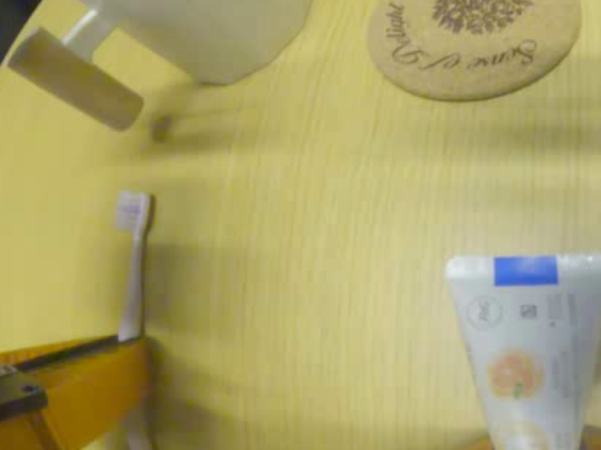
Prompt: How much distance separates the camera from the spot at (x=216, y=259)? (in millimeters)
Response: 228 mm or so.

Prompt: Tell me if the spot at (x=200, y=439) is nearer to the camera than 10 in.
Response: yep

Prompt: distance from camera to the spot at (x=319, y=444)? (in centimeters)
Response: It's roughly 18.0 cm from the lens.

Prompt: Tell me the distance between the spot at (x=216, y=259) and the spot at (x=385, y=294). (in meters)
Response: Around 0.090 m, point to point.

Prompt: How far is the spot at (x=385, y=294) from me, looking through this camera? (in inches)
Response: About 7.0 in from the camera.

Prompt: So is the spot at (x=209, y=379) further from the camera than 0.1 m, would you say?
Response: yep

